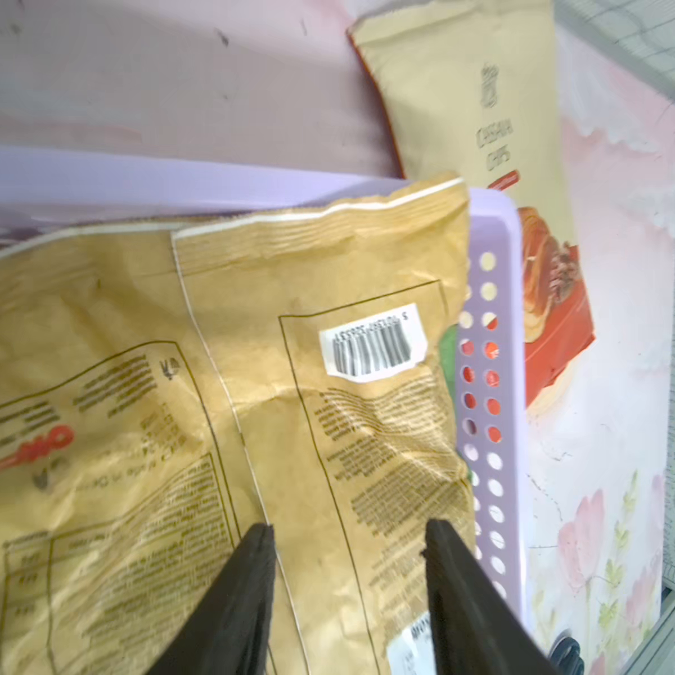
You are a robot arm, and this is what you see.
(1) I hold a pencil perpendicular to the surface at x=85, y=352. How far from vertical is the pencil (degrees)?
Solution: 13°.
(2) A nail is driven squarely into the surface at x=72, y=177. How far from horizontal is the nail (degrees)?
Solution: 87°.
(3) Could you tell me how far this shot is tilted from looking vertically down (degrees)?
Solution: 32°.
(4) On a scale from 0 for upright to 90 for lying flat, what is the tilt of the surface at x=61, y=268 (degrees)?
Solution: 79°.
